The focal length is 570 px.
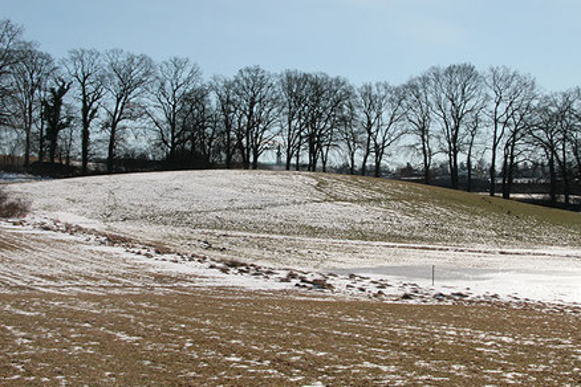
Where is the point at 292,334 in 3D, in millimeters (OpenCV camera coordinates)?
(34, 1944, 8025)

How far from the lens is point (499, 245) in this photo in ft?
110

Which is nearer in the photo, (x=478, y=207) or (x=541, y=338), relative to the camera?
(x=541, y=338)

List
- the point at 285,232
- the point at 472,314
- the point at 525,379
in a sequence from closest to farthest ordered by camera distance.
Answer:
the point at 525,379
the point at 472,314
the point at 285,232

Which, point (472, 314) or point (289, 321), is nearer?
point (289, 321)

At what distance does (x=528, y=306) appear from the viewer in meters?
13.1

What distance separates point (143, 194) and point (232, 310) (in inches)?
1285

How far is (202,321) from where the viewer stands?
884cm

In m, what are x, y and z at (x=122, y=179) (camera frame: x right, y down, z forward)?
(-13.48, -1.15, 47.20)

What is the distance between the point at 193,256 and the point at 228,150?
5967cm

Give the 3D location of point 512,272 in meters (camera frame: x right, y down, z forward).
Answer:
(8.35, 2.97, 21.30)

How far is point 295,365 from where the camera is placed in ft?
20.9

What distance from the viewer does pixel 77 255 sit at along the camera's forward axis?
18063mm

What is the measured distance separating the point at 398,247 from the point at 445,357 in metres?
23.2

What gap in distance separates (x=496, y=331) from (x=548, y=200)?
75497 mm

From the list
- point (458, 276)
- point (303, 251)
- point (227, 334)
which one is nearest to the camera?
point (227, 334)

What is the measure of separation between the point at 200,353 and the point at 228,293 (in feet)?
19.2

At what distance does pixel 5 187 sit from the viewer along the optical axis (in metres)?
40.8

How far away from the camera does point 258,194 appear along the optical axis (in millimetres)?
43346

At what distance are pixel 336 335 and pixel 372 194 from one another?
39.7m

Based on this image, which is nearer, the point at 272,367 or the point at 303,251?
the point at 272,367

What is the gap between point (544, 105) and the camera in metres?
75.0

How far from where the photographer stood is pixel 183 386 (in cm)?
554
